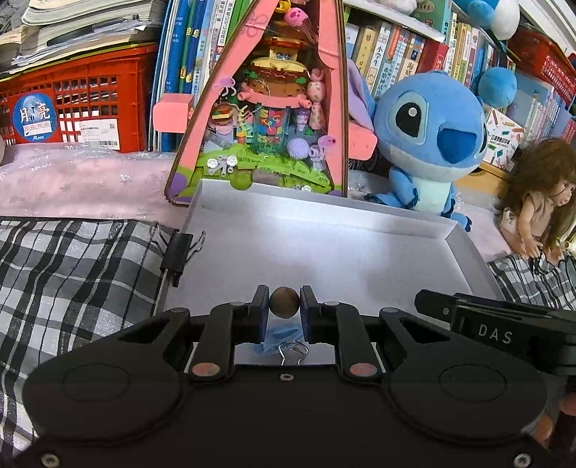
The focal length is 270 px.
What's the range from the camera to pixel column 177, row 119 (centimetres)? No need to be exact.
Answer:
around 24 centimetres
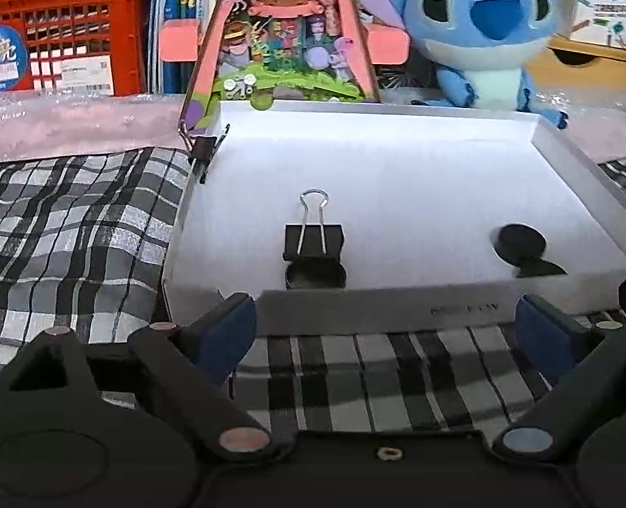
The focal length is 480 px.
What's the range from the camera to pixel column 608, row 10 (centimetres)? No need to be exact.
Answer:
around 46 centimetres
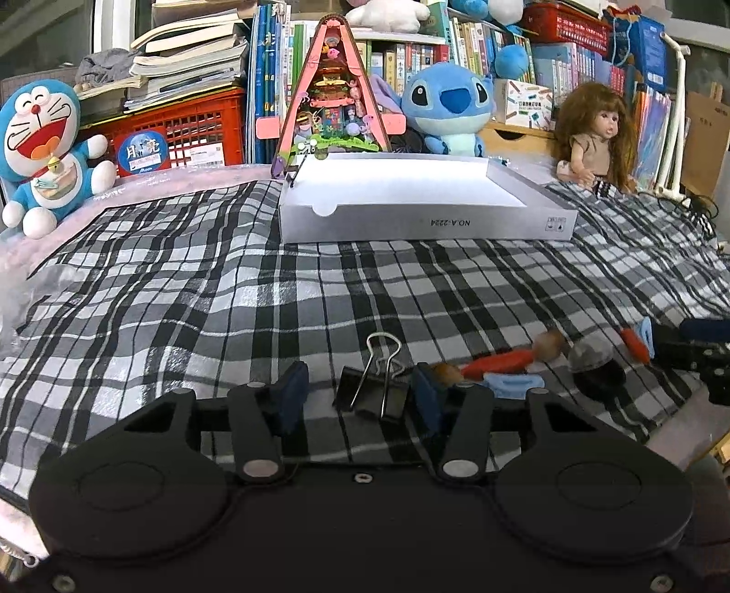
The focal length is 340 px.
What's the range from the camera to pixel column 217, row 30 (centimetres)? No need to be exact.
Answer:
around 38 centimetres
